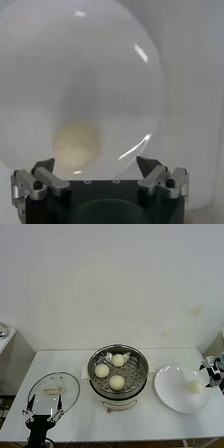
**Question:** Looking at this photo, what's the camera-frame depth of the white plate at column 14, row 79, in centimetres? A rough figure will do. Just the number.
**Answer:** 29

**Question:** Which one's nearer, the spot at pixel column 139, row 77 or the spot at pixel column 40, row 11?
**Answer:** spot at pixel column 40, row 11

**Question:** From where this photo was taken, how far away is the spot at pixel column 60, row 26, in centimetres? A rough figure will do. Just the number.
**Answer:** 31

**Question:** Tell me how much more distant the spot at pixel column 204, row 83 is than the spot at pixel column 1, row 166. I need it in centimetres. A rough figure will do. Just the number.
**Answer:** 14

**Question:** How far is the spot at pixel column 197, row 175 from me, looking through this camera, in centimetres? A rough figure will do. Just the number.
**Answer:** 46

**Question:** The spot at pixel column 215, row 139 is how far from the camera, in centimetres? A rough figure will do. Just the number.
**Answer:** 47

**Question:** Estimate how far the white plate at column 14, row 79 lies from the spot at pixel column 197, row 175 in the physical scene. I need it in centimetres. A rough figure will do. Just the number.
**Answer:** 41

